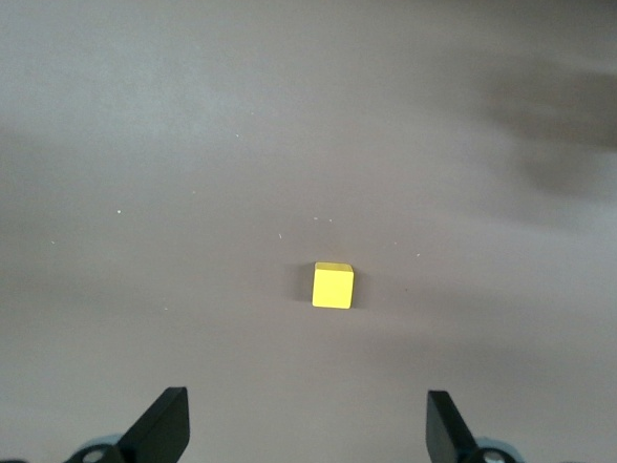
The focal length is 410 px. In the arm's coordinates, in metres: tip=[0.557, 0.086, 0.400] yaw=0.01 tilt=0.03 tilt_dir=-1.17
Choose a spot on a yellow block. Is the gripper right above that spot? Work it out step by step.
Yellow block: at (334, 277)
Spot straight below the gripper: (323, 252)
Offset right in the image ≈ 0.013 m
Offset up in the image ≈ -0.025 m
Image right, in the arm's axes = (cos(yaw), sin(yaw)) = (cos(0.01), sin(0.01)) = (1.000, 0.010)
Image up, in the arm's axes = (-sin(yaw), cos(yaw)) = (-0.010, 1.000)
Move = offset right * image right + offset up * image up = 0.013 * (1.000, 0.010) + (-0.025) * (-0.010, 1.000) = (0.013, -0.025) m
Target = tip + move = (0.557, 0.086) + (0.013, -0.025) = (0.570, 0.061) m
Distance to move = sqrt(0.013^2 + (-0.025)^2) = 0.028 m
Lined up (within 0.02 m)? 0.028 >= 0.02, so no
